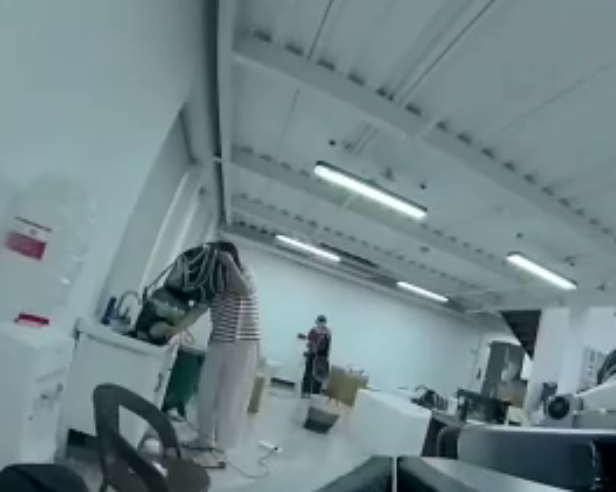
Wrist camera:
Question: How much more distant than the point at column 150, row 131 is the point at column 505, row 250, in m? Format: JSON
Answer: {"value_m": 2.14}

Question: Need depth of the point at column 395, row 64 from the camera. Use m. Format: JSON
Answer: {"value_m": 2.18}

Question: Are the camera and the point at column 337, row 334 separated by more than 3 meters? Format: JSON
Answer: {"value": true}

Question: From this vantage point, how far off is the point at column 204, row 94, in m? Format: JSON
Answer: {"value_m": 2.81}

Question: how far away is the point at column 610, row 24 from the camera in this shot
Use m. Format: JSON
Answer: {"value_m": 1.23}

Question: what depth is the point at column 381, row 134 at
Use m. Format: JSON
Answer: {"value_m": 2.96}

